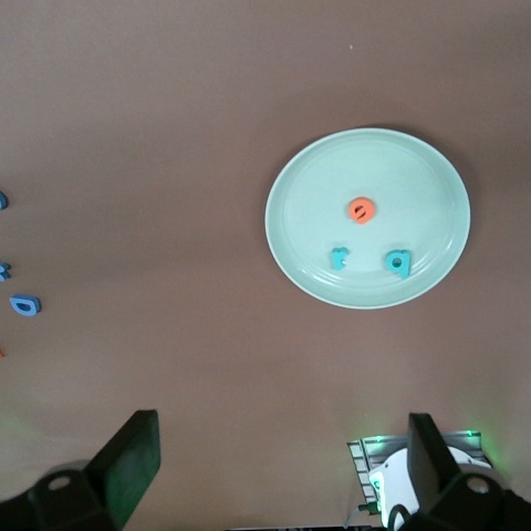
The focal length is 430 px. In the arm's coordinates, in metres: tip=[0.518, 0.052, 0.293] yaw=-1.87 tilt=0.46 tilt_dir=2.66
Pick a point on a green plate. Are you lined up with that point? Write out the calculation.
Green plate: at (313, 187)
Spot straight below the gripper: (327, 167)
Offset right in the image ~ -0.014 m
Offset up in the image ~ -0.022 m
Image right, in the arm's axes = (cos(yaw), sin(yaw)) = (cos(-1.87), sin(-1.87)) = (-0.295, -0.956)
Image up, in the arm's axes = (-sin(yaw), cos(yaw)) = (0.956, -0.295)
Move = offset right * image right + offset up * image up = -0.014 * (-0.295, -0.956) + (-0.022) * (0.956, -0.295) = (-0.017, 0.020) m
Target = tip + move = (0.518, 0.052) + (-0.017, 0.020) = (0.501, 0.072) m
Length of the move = sqrt((-0.017)**2 + 0.020**2) = 0.026 m
Lined up (within 0.02 m)? 0.026 >= 0.02, so no
